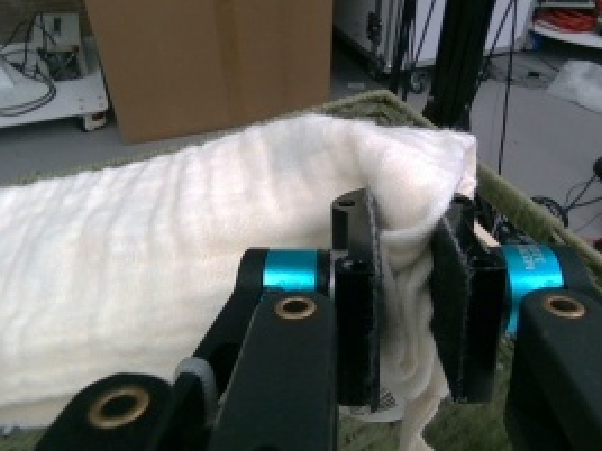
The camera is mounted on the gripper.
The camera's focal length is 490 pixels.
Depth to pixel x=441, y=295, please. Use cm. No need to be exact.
9
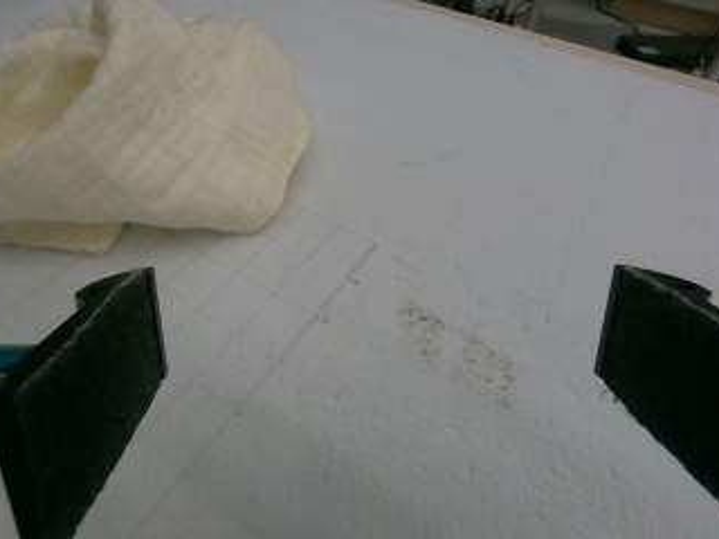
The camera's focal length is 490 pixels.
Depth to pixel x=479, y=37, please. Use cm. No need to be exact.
38
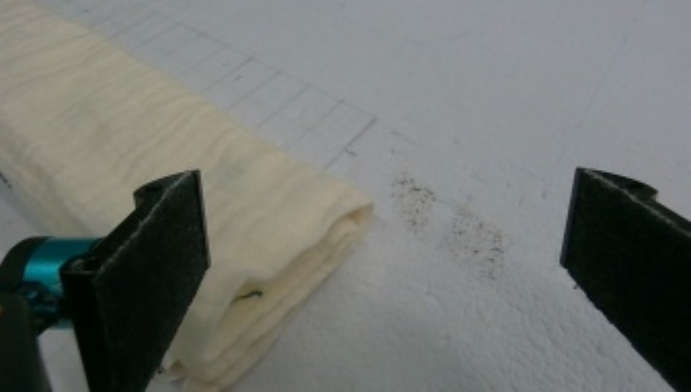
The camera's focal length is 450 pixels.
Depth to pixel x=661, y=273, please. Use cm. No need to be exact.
7
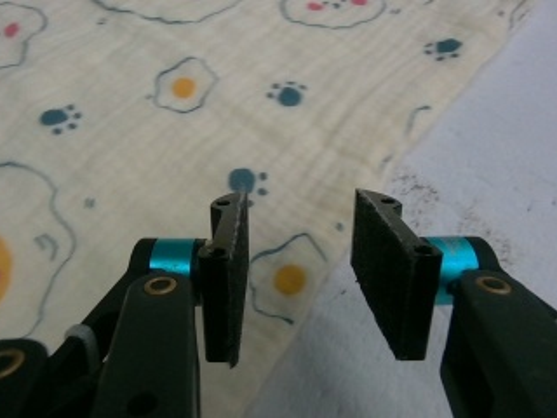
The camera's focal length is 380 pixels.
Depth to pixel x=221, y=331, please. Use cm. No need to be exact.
7
